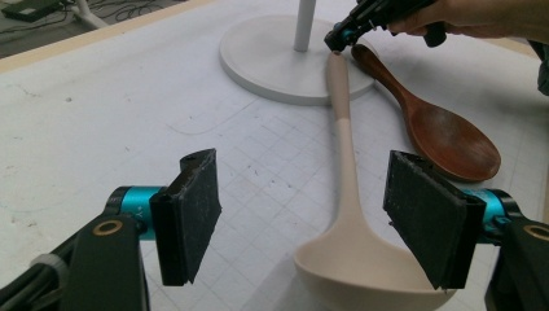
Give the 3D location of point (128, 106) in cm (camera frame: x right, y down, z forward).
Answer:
(-14.8, -4.9, 28.4)

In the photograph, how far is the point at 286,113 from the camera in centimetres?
29.6

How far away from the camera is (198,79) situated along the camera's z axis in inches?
12.73

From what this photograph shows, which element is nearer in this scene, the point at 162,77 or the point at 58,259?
the point at 58,259

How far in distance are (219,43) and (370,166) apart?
0.263 metres

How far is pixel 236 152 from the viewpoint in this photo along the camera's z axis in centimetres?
25.5

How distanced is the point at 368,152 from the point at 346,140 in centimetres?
2.8

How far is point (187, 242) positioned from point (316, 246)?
13.8 cm

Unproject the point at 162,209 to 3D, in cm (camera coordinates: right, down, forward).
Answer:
(-2.9, 1.4, 7.2)

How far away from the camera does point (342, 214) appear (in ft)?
0.699

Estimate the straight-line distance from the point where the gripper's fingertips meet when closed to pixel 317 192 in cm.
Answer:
12.4

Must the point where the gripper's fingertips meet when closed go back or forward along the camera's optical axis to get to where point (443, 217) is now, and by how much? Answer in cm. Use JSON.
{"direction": "back", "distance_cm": 3.8}

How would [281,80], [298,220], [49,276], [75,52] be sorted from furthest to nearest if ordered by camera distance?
[75,52] → [281,80] → [298,220] → [49,276]

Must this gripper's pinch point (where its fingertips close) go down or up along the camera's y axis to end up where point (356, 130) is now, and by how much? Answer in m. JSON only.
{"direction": "up", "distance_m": 0.033}

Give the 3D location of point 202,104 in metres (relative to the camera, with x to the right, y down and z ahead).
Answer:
(-0.076, -0.053, 0.295)

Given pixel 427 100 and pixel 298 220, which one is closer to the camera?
pixel 298 220

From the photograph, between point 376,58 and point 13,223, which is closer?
point 13,223

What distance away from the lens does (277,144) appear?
0.264 metres

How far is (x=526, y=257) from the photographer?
0.058 metres

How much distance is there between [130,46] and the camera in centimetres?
36.2

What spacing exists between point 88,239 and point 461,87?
16.68 inches

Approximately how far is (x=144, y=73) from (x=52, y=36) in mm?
1730

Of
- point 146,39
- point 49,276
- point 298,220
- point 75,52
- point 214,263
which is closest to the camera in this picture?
point 49,276

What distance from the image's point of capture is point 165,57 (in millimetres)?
350

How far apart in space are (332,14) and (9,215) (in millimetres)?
492

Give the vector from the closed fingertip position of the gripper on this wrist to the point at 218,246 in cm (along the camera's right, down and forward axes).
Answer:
(-4.9, 5.6, 8.2)

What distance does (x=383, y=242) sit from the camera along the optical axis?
199 mm
